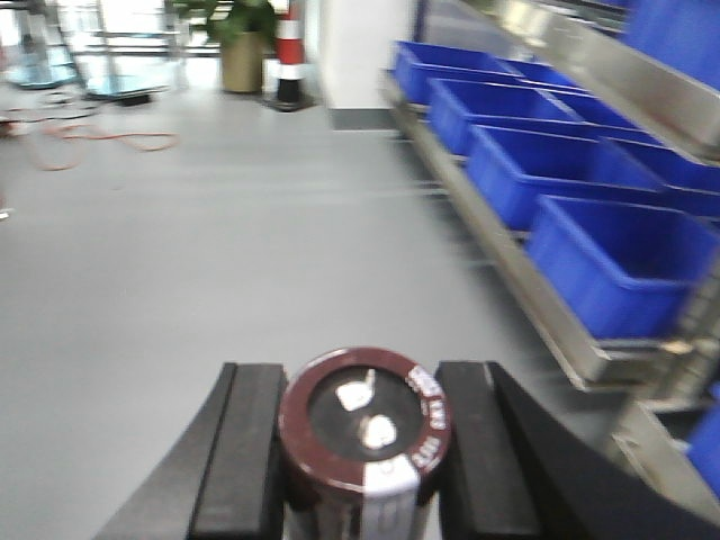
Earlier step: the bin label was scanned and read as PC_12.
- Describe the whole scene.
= The view looks across an open indoor space with a smooth grey floor. Rows of blue bins sit on metal racking along the right side, and a plant and a striped post stand at the back. In the foreground, black gripper fingers are on either side of a round, dark red object with a shiny black centre.
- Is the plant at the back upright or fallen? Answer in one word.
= Upright
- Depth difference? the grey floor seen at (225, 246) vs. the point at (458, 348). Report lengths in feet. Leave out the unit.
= 1
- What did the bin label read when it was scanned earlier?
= The bin label read PC_12.
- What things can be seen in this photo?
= There are blue bins on metal racking, a potted plant, a red and white striped post, an orange cable, a grey floor and a dark red round object between black gripper fingers.
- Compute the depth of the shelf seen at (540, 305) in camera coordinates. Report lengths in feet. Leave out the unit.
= 4
